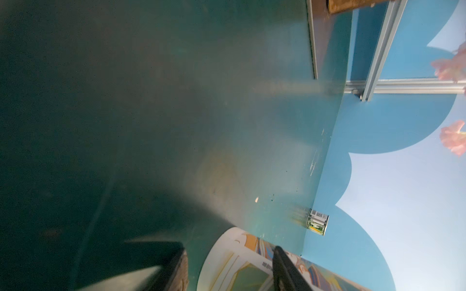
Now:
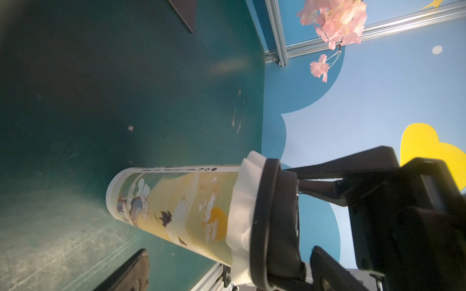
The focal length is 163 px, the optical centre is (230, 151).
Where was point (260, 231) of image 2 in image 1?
moved
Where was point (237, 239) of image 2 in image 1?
moved
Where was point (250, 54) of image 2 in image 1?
[338, 87]
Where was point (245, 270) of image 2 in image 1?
moved
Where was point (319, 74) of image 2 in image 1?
[453, 146]
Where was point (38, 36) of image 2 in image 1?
[232, 121]
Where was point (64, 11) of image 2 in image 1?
[253, 86]
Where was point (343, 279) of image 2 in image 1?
on the gripper
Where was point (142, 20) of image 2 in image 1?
[293, 78]
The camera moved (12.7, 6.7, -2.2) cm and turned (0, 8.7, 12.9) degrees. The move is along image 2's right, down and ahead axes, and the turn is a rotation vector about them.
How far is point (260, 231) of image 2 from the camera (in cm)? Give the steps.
Same point in image 1: it moved, so can't triangulate
Depth by eye ≈ 8.6 cm
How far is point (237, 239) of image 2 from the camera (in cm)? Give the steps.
Same point in image 1: it moved, so can't triangulate
Depth by eye ≈ 9.0 cm
